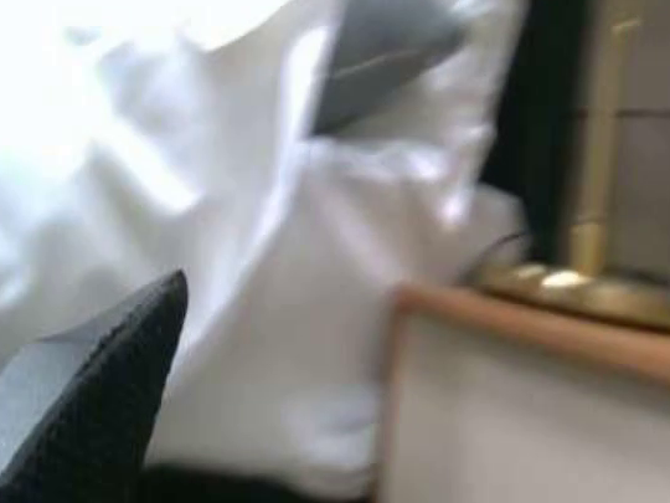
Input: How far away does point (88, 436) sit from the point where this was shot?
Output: 8.8 cm
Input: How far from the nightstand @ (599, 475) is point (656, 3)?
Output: 48.0 cm
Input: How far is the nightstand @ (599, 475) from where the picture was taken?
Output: 38.1 cm
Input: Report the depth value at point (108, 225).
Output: 32.4 cm
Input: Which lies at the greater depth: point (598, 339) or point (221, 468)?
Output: point (221, 468)
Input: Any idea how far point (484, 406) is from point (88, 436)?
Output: 41.4 cm
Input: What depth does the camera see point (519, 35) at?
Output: 72.1 cm
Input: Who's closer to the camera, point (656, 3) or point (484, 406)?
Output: point (484, 406)
